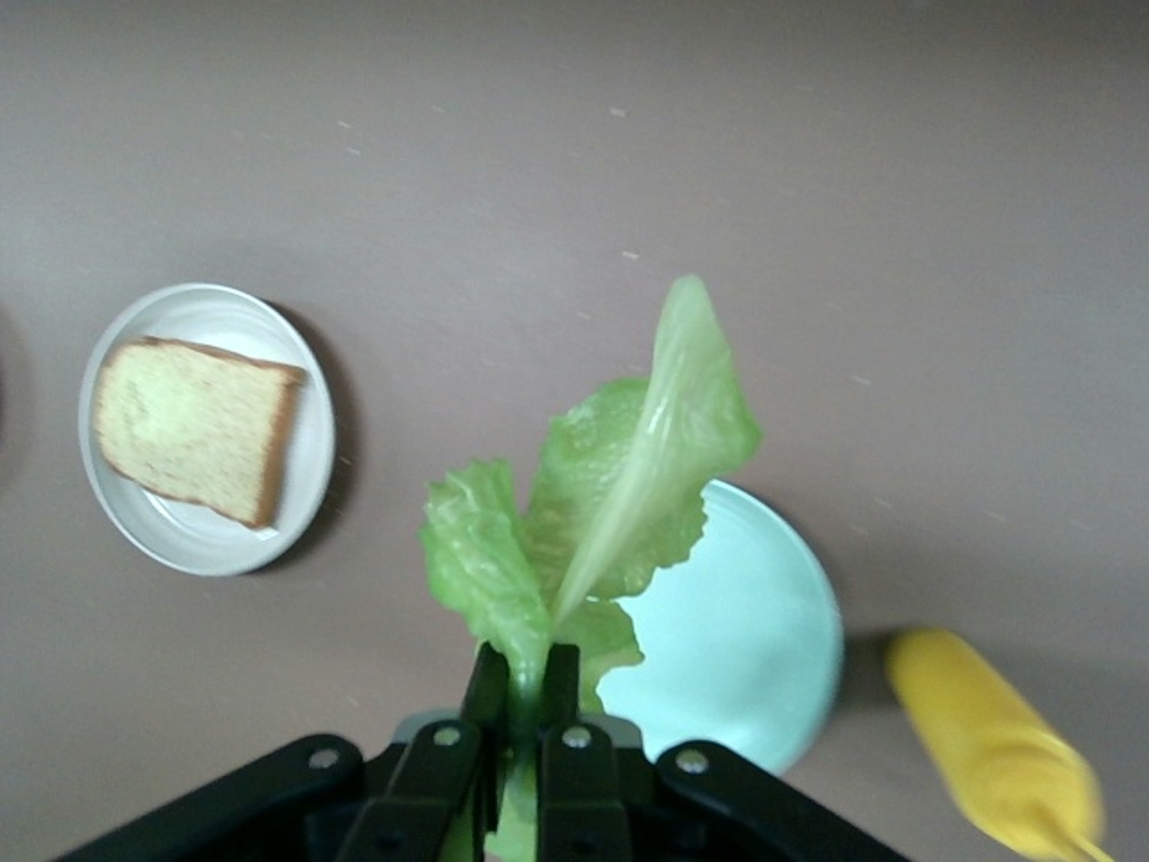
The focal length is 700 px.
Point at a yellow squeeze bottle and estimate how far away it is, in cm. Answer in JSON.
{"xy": [1015, 776], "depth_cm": 25.1}
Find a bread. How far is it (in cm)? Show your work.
Pixel: (192, 422)
Edges: (174, 499), (210, 347)
Size in the image = √((210 − 174)² + (499 − 347)²) = 156 px
Real size ≈ 11.0 cm
Depth = focal length × real size ÷ size in the image = 700 × 11.0 ÷ 156 = 49.4 cm
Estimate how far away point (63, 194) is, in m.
0.516
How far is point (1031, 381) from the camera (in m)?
0.380
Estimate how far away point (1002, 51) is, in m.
0.375
